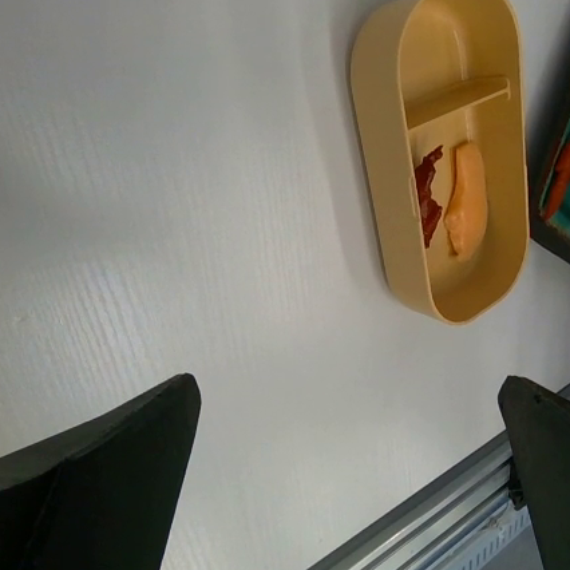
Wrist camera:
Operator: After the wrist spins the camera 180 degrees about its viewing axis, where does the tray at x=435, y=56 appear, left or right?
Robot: left
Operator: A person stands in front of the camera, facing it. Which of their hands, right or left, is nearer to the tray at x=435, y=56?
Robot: left
